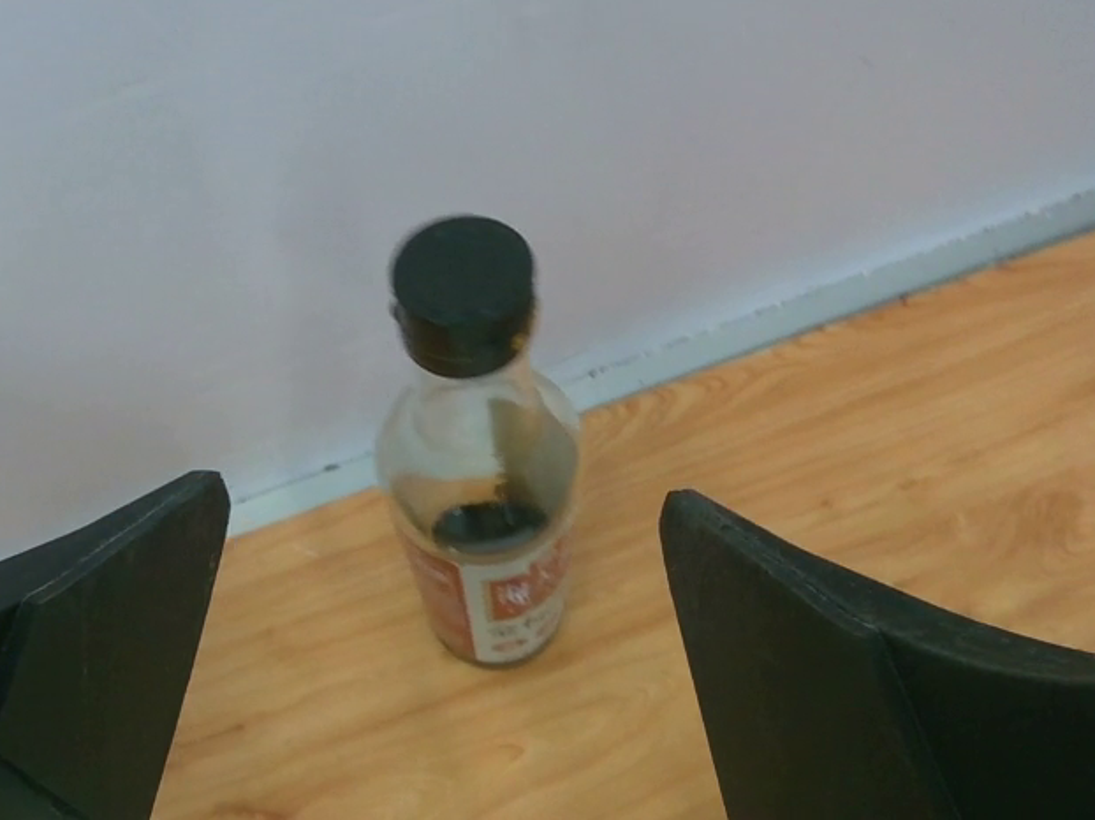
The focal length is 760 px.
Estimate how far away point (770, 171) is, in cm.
36.3
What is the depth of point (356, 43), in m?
0.236
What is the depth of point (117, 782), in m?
0.105
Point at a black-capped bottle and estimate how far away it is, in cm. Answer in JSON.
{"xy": [479, 437], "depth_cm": 20.3}
